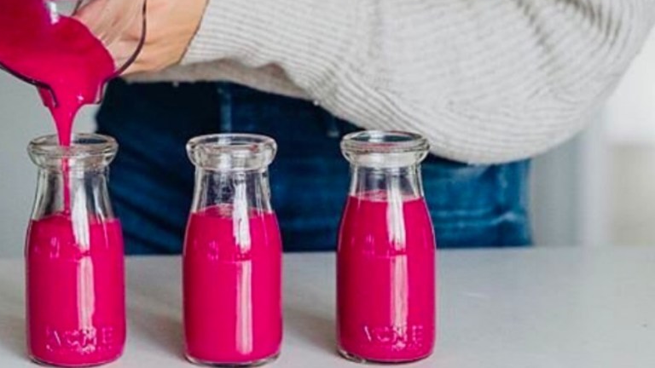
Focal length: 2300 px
Distance of the glass milk bottle at (385,252) from the lens?
=> 1.44 meters
Can you tell how far the blue jeans is from the camera?
=> 1.75 meters
Compute the depth of the spot at (337,67) in camera coordinates.
=> 1.59 meters
Which is more close to camera, the spot at (290,212) or the spot at (571,186)?
=> The spot at (290,212)
So how far away from us is the spot at (13,303) in this picture?
=> 1.59 meters
